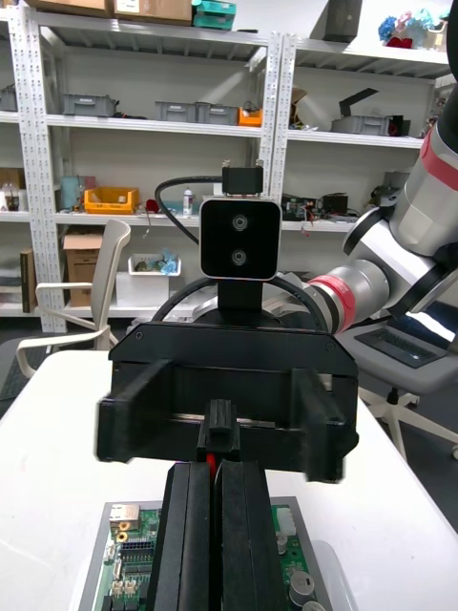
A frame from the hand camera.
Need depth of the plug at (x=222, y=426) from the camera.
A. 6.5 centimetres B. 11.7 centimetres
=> B.
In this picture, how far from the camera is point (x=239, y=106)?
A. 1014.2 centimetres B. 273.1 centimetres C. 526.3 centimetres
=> B.
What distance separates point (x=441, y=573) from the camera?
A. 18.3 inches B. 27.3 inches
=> A.
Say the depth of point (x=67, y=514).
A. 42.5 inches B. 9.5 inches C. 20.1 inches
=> C.
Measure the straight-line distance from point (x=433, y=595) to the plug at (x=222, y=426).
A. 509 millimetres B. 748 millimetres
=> A.
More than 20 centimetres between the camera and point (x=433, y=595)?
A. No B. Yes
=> B.
